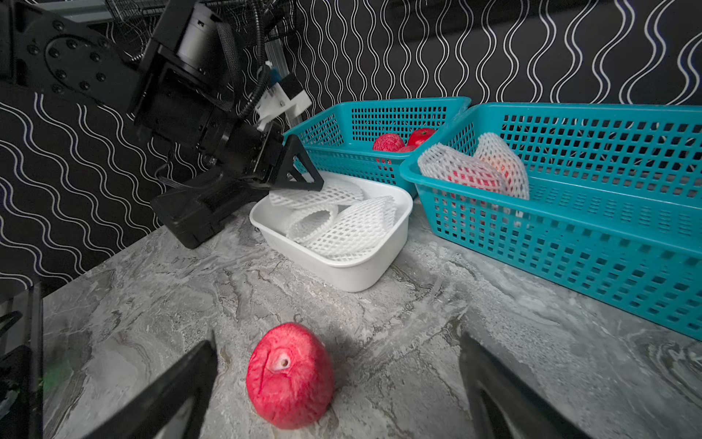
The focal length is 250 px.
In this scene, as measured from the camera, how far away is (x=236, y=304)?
0.344m

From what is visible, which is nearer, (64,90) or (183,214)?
(64,90)

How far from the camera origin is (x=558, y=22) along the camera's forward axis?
14.73 inches

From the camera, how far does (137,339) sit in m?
0.333

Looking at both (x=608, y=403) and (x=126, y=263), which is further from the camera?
(x=126, y=263)

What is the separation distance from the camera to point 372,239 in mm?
318

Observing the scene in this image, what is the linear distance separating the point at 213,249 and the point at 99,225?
1.026 ft

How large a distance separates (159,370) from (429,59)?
0.661 m

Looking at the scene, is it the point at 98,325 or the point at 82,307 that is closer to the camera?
the point at 98,325

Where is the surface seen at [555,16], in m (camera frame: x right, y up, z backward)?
(0.328, 0.281, -0.373)

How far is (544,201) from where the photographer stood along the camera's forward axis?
36.1 centimetres

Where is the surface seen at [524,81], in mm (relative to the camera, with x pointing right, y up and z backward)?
(325, 219, -433)

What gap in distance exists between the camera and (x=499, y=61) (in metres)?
0.442

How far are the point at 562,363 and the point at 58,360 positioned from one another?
0.591 m

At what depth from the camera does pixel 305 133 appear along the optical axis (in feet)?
1.971

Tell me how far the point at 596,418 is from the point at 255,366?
0.264 meters

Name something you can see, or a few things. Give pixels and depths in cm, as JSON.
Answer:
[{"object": "bare apple", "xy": [289, 376], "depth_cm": 19.2}]

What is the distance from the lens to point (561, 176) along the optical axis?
0.373 metres
